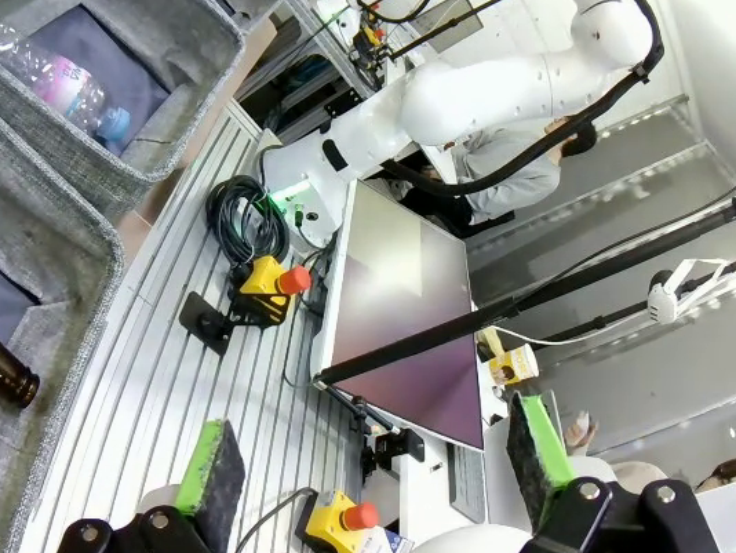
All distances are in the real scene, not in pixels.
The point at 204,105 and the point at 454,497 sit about 0.79 metres from each other.
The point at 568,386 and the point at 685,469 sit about 0.89 metres from each other.
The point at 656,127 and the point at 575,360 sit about 1.98 metres from each other.
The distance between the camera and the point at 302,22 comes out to 1.67 metres.
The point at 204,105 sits 0.40 metres from the camera.
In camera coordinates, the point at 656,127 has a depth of 3.30 metres.
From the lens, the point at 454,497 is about 0.87 metres away.
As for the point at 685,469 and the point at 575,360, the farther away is the point at 575,360.
